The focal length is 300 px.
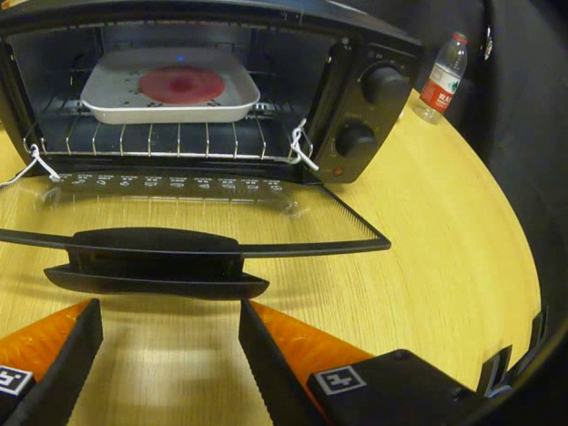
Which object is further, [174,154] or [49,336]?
[174,154]

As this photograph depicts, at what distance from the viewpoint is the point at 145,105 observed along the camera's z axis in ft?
0.61

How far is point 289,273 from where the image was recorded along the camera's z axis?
0.23 meters

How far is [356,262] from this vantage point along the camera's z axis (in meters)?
0.26

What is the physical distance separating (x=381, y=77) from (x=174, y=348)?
0.823 ft

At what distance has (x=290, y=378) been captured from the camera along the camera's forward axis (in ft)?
0.29

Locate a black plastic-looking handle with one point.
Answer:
(157,267)

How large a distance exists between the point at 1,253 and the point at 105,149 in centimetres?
13.6

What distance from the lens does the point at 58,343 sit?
0.08 m

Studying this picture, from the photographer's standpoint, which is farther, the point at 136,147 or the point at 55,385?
the point at 136,147

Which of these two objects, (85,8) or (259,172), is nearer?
(85,8)

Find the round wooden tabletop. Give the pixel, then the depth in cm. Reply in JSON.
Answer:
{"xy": [408, 271], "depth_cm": 27.1}

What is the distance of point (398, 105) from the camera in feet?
0.68

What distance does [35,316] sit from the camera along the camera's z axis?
144 mm

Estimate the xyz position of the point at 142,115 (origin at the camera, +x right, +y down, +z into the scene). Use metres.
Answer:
(-0.099, -0.082, 0.187)

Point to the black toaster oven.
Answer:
[189, 79]

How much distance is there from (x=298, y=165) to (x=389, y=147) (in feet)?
0.68

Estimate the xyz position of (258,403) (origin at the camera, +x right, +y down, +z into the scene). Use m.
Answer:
(-0.002, 0.150, 0.167)

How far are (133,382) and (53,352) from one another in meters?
0.10

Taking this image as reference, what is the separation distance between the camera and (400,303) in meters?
0.25
